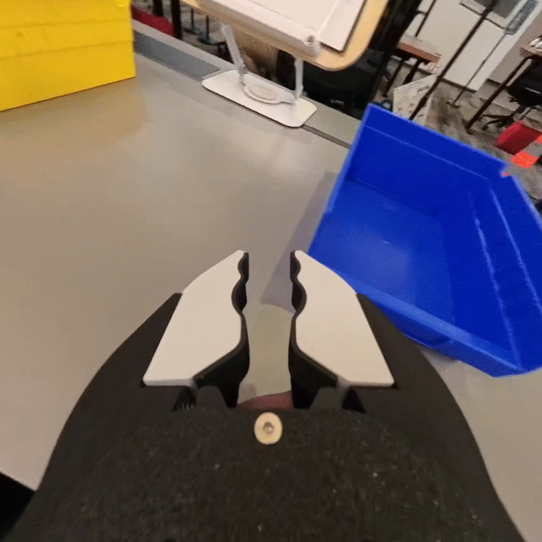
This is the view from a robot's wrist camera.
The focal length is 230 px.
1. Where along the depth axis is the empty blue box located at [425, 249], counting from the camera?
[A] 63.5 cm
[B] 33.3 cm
B
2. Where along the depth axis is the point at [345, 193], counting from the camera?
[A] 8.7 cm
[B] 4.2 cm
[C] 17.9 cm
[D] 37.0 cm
D
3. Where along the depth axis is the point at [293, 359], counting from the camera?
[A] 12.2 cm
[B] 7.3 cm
B
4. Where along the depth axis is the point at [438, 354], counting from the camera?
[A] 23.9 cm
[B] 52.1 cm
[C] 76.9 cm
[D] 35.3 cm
A
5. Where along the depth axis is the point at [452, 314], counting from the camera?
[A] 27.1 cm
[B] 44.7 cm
A
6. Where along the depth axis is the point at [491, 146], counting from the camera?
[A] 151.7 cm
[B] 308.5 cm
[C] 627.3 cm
B
